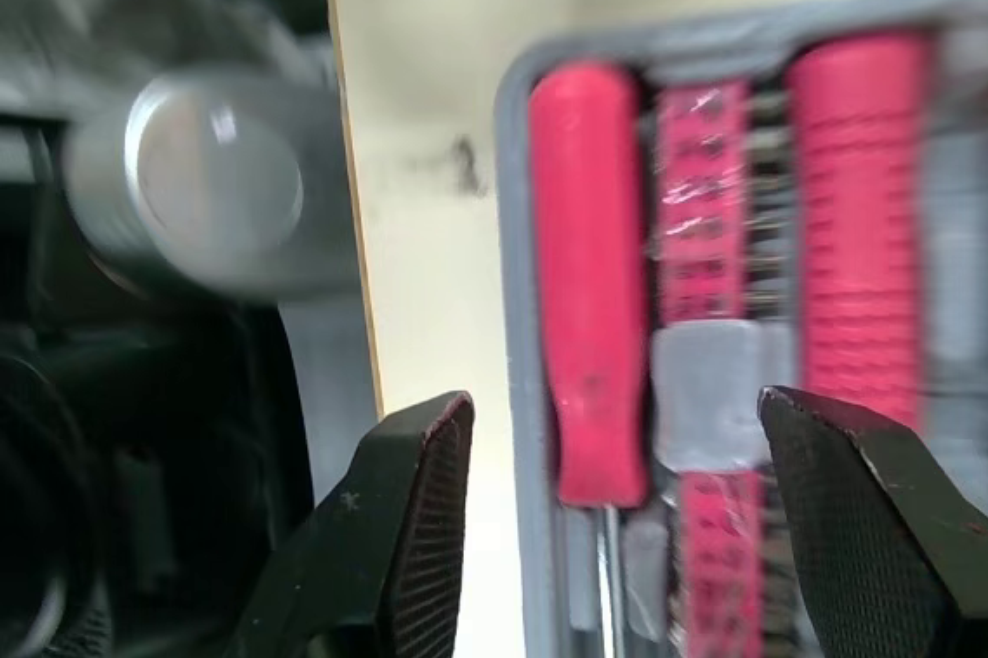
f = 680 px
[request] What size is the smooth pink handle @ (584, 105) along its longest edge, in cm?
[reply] 9.2 cm
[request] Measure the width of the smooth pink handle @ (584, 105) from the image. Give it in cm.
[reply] 2.2 cm
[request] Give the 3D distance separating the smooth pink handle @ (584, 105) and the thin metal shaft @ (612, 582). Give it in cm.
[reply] 10.7 cm
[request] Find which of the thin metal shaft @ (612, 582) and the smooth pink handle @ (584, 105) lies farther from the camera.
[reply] the thin metal shaft
